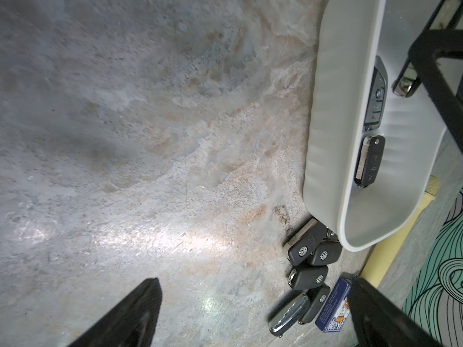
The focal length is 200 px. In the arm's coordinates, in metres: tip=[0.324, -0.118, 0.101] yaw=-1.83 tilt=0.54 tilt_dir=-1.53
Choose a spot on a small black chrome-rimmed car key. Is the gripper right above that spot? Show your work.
Small black chrome-rimmed car key: at (307, 277)
Going straight down, the gripper lands at: (200, 207)
Error right in the image ≈ 0.131 m
Error up in the image ≈ -0.126 m
Image right, in the arm's axes = (cos(yaw), sin(yaw)) = (cos(-1.83), sin(-1.83)) = (-0.256, -0.967)
Image up, in the arm's axes = (-sin(yaw), cos(yaw)) = (0.967, -0.256)
Move = error right × image right + error up × image up = 0.131 × (-0.256, -0.967) + (-0.126) × (0.967, -0.256) = (-0.155, -0.094) m
Goal = tip + move = (0.324, -0.118) + (-0.155, -0.094) = (0.169, -0.212) m
Length of the move = √((-0.155)² + (-0.094)²) = 0.181 m
Lined up (within 0.02 m)? 0.181 ≥ 0.02, so no
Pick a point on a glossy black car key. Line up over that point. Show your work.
Glossy black car key: at (326, 253)
Going straight down, the gripper lands at: (200, 207)
Error right in the image ≈ 0.160 m
Error up in the image ≈ -0.099 m
Image right, in the arm's axes = (cos(yaw), sin(yaw)) = (cos(-1.83), sin(-1.83)) = (-0.256, -0.967)
Image up, in the arm's axes = (-sin(yaw), cos(yaw)) = (0.967, -0.256)
Move = error right × image right + error up × image up = 0.160 × (-0.256, -0.967) + (-0.099) × (0.967, -0.256) = (-0.137, -0.129) m
Goal = tip + move = (0.324, -0.118) + (-0.137, -0.129) = (0.187, -0.247) m
Length of the move = √((-0.137)² + (-0.129)²) = 0.188 m
Lined up to begin with (within 0.02 m)? 0.188 ≥ 0.02, so no
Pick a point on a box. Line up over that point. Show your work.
Box: at (334, 313)
Going straight down, the gripper lands at: (200, 207)
Error right in the image ≈ 0.206 m
Error up in the image ≈ -0.233 m
Image right, in the arm's axes = (cos(yaw), sin(yaw)) = (cos(-1.83), sin(-1.83)) = (-0.256, -0.967)
Image up, in the arm's axes = (-sin(yaw), cos(yaw)) = (0.967, -0.256)
Move = error right × image right + error up × image up = 0.206 × (-0.256, -0.967) + (-0.233) × (0.967, -0.256) = (-0.278, -0.140) m
Goal = tip + move = (0.324, -0.118) + (-0.278, -0.140) = (0.046, -0.258) m
Length of the move = √((-0.278)² + (-0.140)²) = 0.311 m
Lined up to begin with (within 0.02 m)? 0.311 ≥ 0.02, so no
